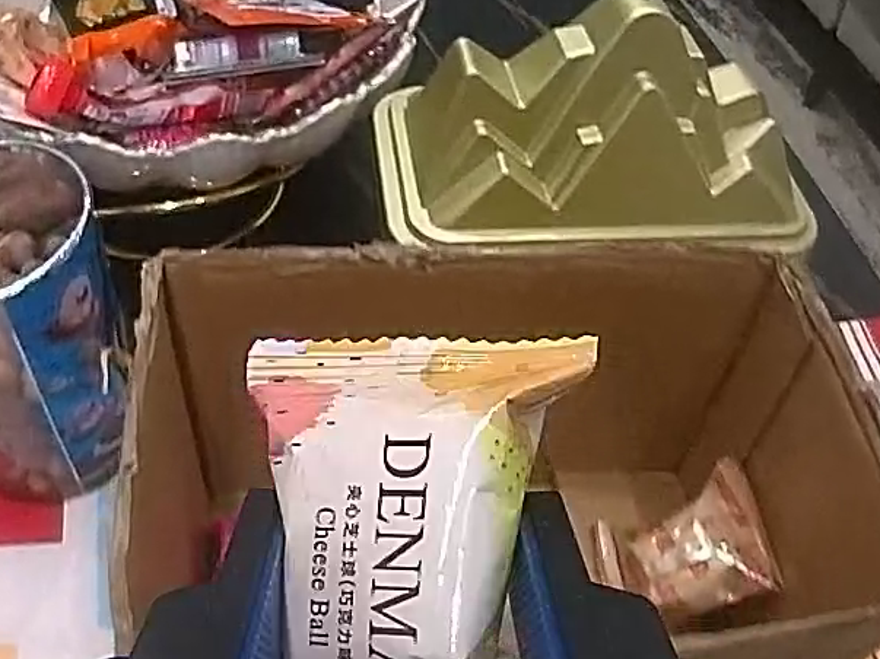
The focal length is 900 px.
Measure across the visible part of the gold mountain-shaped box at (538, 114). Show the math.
Actual size ≈ 19.0 cm
Edges: (375, 110), (771, 120)
Size in the image = √((771 − 375)² + (120 − 110)²) = 396 px
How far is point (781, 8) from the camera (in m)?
1.528
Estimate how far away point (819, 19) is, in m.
1.308
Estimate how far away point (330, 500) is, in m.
0.105
